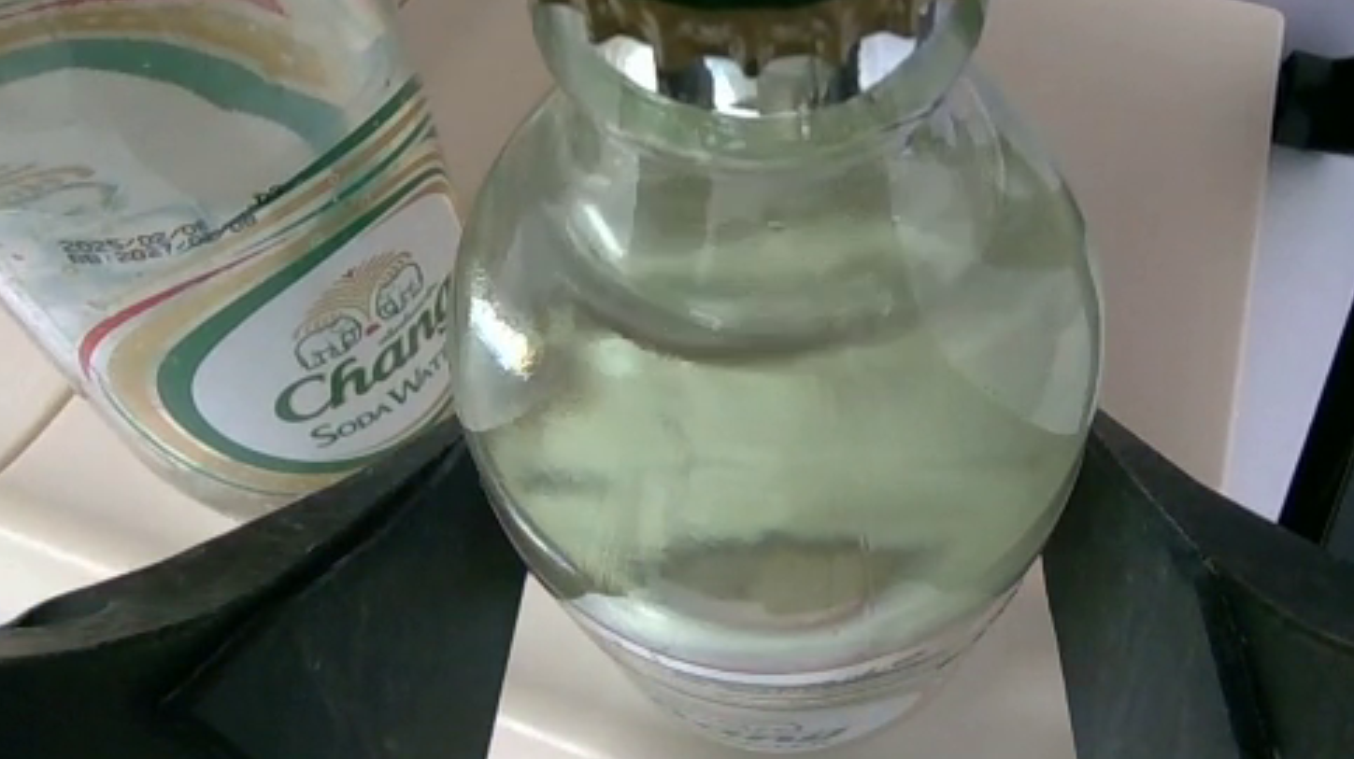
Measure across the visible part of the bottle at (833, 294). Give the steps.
Physical size ≈ 6.3 cm
Edges: (457, 265), (1099, 316)
Apparent size = sqrt((1099 - 457)^2 + (316 - 265)^2) = 644 px
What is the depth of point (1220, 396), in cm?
23.0
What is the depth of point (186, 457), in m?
0.171
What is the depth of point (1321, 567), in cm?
8.6
